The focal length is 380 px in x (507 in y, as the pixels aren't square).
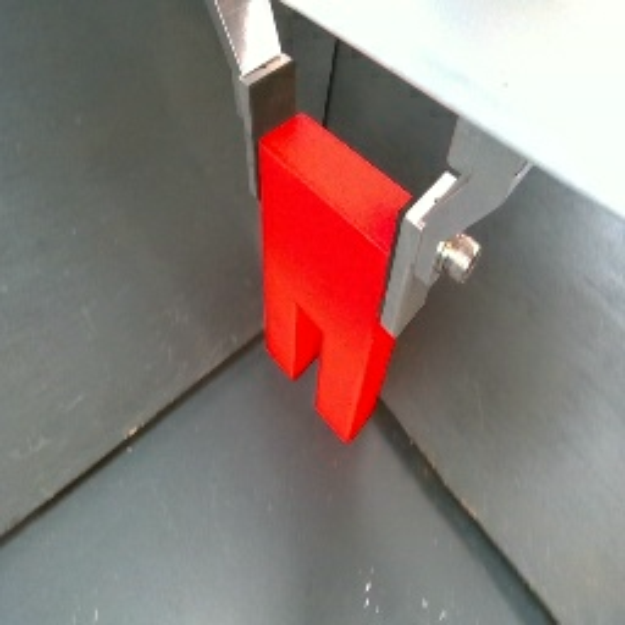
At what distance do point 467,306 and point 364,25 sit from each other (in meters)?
0.127

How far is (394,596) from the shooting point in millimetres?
165

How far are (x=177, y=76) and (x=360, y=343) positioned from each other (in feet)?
0.432

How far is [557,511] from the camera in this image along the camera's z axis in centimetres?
15.6

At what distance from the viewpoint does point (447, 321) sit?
0.185 metres

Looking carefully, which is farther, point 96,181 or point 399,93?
point 399,93

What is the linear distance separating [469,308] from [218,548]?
14.2 cm

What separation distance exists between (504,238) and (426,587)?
4.84 inches

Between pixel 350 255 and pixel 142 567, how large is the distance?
0.440 feet

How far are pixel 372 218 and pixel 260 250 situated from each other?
94 millimetres

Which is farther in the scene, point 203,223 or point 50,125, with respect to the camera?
point 203,223

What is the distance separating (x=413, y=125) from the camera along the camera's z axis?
202 mm

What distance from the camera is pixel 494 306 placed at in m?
0.175

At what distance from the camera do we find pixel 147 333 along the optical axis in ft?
0.609

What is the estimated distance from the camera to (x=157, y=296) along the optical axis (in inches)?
7.37

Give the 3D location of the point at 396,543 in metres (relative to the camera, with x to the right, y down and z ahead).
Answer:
(0.042, 0.079, 0.175)

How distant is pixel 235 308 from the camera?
0.208m

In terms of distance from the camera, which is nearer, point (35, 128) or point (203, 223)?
point (35, 128)

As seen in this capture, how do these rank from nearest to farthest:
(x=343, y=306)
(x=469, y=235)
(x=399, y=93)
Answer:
(x=343, y=306)
(x=469, y=235)
(x=399, y=93)

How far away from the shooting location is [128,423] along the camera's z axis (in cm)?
18.3

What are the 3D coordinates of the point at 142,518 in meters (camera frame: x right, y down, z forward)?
(-0.074, 0.070, 0.174)

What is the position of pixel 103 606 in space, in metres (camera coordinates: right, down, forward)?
(-0.084, 0.091, 0.157)

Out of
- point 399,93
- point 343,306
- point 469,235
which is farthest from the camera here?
point 399,93
